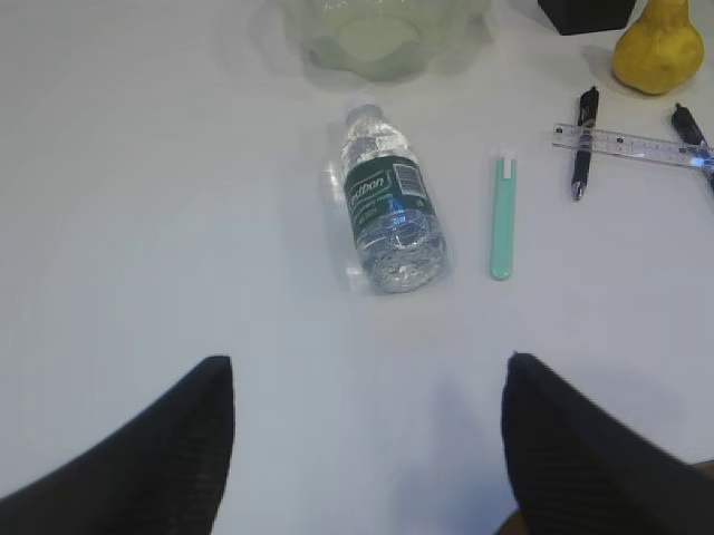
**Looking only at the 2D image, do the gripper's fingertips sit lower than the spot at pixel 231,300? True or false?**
True.

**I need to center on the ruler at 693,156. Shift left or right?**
Going by the photo, right.

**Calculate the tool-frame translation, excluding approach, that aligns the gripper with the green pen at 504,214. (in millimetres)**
You'd move 111 mm to the right and 55 mm down.

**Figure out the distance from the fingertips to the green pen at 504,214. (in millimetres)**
332 mm away.

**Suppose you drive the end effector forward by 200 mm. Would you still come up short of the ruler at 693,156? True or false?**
True.

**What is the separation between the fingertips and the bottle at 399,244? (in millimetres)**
Roughly 245 mm.

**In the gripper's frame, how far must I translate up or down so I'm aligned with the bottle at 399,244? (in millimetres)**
In the gripper frame, the vertical correction needed to align with the bottle at 399,244 is 54 mm down.

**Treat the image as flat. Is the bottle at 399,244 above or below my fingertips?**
The bottle at 399,244 appears above the fingertips in the image.

